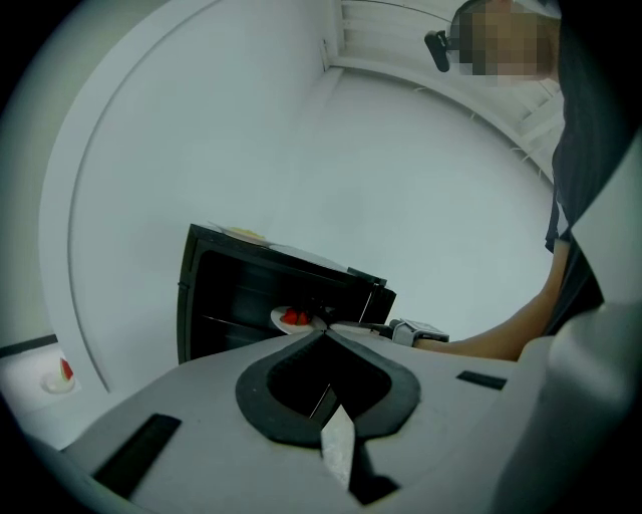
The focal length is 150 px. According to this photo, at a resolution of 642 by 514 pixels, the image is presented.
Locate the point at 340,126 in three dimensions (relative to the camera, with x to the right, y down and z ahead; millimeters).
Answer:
(137, -958, 913)

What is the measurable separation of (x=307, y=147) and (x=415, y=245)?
100.3 cm

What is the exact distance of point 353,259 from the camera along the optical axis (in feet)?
3.034

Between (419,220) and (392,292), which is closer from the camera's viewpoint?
(392,292)

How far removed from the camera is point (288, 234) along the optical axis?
96.3 cm

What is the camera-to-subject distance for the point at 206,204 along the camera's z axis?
0.544 m

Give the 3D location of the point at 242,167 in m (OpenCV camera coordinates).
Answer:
(-0.407, -0.458, 0.656)

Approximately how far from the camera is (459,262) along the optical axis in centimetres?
83.6

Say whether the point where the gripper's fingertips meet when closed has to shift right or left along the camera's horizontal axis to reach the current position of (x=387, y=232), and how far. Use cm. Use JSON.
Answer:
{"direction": "right", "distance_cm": 40.1}

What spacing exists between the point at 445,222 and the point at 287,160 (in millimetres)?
1169

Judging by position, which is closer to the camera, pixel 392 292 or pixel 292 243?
pixel 392 292

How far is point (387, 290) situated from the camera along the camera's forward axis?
0.282 metres

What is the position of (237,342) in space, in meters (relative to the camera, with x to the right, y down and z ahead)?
(-0.323, 0.329, 0.487)

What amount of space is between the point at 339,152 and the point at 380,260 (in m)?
0.785

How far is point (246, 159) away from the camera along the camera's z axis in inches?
25.79

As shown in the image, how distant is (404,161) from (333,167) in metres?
0.499

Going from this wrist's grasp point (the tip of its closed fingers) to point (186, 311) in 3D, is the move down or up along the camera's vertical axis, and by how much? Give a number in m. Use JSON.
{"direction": "down", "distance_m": 0.051}

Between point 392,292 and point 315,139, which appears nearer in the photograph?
point 392,292

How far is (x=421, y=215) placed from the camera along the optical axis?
862 mm

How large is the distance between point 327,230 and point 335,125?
81.0 cm

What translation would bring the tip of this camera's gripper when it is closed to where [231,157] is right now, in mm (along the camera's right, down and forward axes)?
(-432, -519, 460)

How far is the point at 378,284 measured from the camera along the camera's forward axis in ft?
0.948

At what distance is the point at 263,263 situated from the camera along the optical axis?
257 mm

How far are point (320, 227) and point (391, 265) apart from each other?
0.508 m

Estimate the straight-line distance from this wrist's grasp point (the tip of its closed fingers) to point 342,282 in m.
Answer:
0.204
